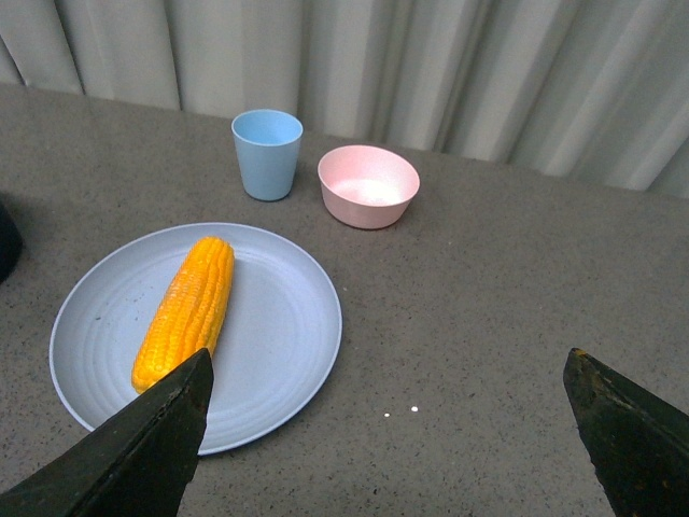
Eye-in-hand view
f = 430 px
Question: For this image, determine the depth of pixel (x=164, y=401). I need it in cm. Answer in a sentence.
Answer: Its depth is about 7.9 centimeters.

Question: Which has more distance from the camera: pixel (x=25, y=243) or pixel (x=454, y=499)? Tell me briefly.
Answer: Looks like pixel (x=25, y=243).

Question: Along the viewing direction, how far away is pixel (x=271, y=176), in cm? Answer in a sentence.
Answer: I'd estimate 47.4 centimeters.

Question: Tell me the distance between pixel (x=182, y=376) and pixel (x=29, y=354). I need it in cm. Tell me briefly.
Answer: Around 33.2 centimeters.

Question: Looking at this photo, is pixel (x=29, y=354) or pixel (x=182, y=376) farther from where the picture was taken? Answer in a sentence.
Answer: That would be pixel (x=29, y=354).

Question: What's the 3D distance pixel (x=271, y=176) to pixel (x=164, y=401), in cm? Tell me briefly.
Answer: 41.6 centimeters

